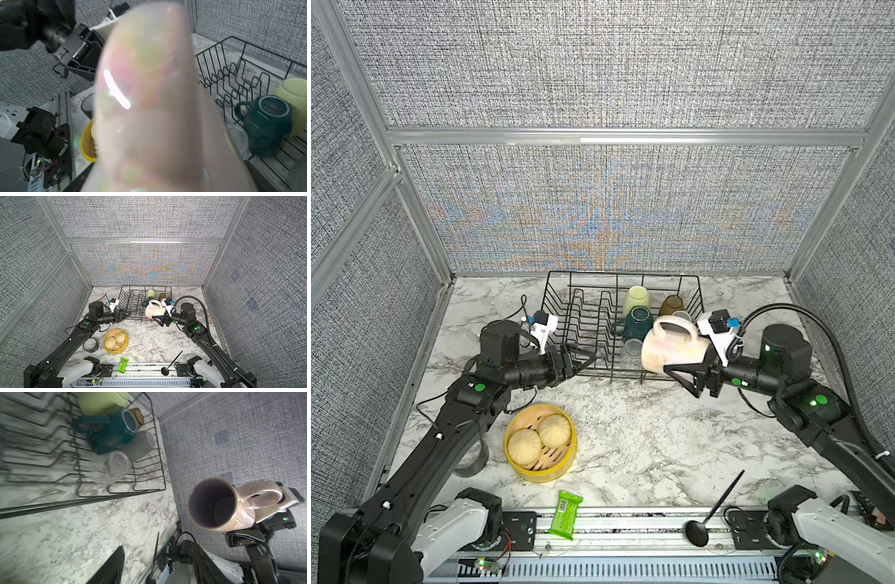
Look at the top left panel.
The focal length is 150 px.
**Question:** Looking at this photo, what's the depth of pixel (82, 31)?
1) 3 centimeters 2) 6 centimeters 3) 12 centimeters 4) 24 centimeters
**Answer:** 4

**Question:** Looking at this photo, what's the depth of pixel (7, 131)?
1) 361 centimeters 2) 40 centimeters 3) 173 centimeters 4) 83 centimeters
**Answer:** 2

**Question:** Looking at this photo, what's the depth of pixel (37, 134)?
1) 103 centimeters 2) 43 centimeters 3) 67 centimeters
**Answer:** 2

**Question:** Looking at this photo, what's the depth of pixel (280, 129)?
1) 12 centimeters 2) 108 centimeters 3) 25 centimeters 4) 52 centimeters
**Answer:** 3

